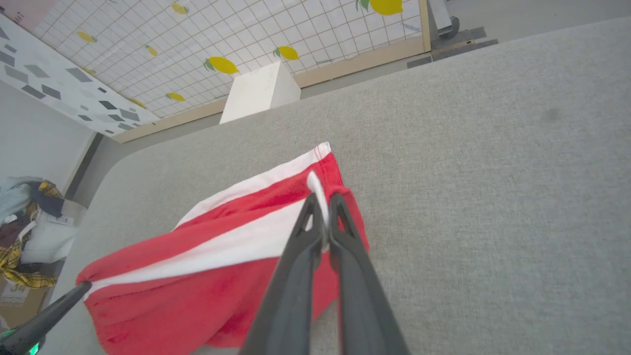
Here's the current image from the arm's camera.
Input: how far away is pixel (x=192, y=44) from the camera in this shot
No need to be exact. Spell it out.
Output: eighty-two centimetres
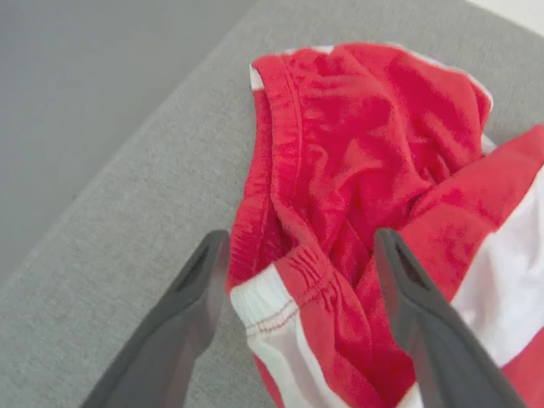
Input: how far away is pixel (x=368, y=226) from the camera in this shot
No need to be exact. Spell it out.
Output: eighteen centimetres
